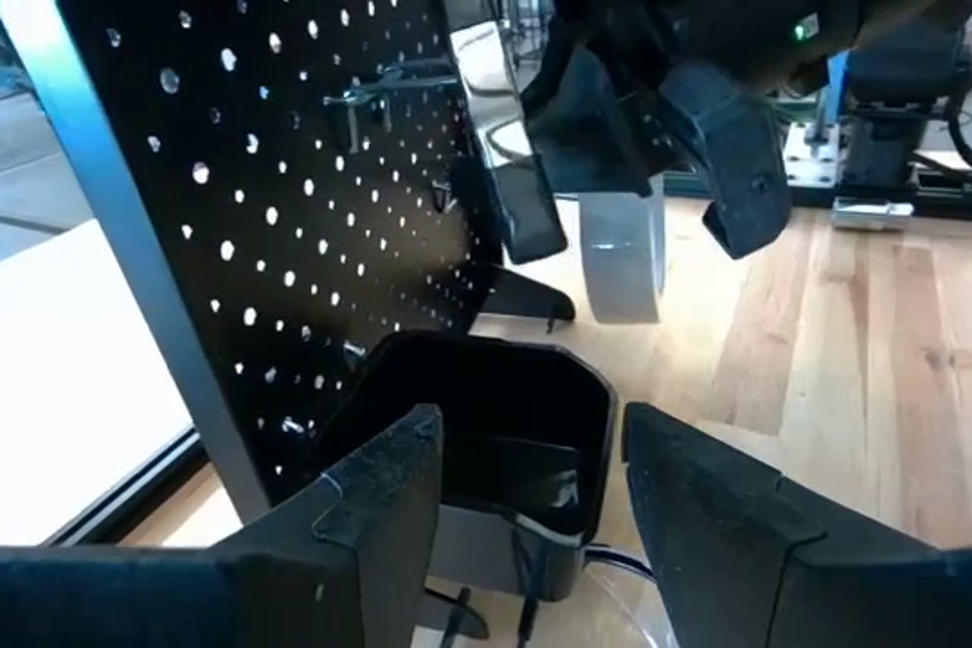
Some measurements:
The approach-axis offset between the TCP and the black bin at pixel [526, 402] is 15.2 centimeters.
